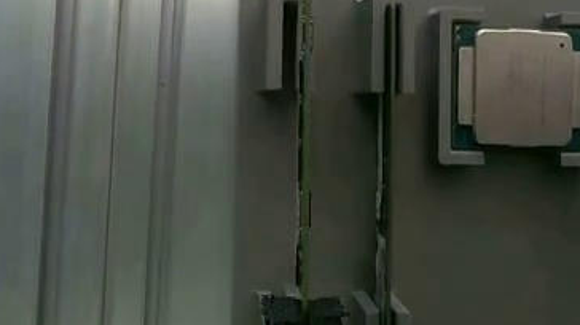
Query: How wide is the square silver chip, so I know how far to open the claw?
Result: 4.0 cm
